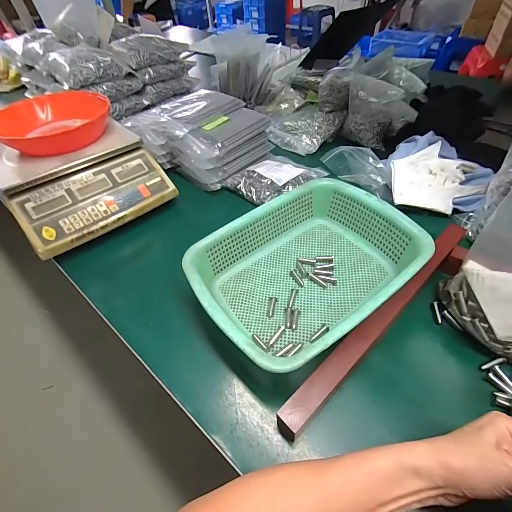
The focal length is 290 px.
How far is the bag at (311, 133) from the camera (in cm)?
74.3
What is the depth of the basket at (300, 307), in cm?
41.6
